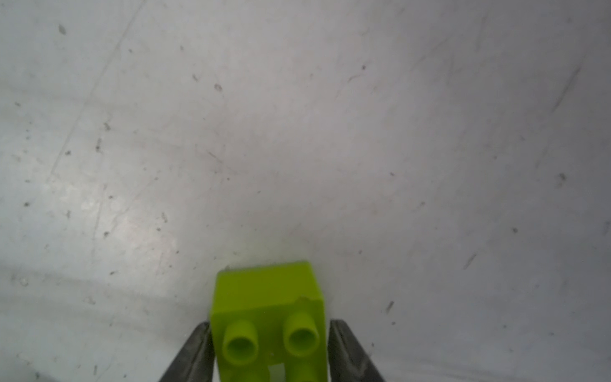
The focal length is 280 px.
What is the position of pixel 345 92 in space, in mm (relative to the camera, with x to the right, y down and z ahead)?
(11, -27, 84)

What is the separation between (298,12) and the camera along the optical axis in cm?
7.6

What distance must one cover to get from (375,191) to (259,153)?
0.039 meters

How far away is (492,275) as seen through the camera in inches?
4.43

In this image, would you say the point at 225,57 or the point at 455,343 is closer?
the point at 225,57

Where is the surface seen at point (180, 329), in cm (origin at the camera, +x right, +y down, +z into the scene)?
(-4.3, 4.4, 9.3)

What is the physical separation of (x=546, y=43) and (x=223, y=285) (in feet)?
0.394

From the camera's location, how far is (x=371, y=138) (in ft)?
0.293

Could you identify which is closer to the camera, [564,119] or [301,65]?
[301,65]

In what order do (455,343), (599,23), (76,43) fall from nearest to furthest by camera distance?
(76,43)
(599,23)
(455,343)

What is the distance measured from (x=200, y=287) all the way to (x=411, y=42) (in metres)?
0.096

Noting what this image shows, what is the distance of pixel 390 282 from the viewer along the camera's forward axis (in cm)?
10.5

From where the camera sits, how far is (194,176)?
8.1 centimetres

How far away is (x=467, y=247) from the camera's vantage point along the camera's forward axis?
0.351ft

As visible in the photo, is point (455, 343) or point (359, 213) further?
point (455, 343)

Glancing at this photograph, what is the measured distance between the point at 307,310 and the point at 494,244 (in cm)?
7.4

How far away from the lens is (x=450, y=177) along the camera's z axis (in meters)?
0.098

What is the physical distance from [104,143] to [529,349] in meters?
0.170

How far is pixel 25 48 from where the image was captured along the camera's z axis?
6.4cm

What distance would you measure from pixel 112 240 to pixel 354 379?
78 millimetres

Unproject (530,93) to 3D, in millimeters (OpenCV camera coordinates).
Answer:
(70, -29, 97)

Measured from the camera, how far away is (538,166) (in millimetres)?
104

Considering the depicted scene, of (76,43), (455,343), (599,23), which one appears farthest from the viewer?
(455,343)
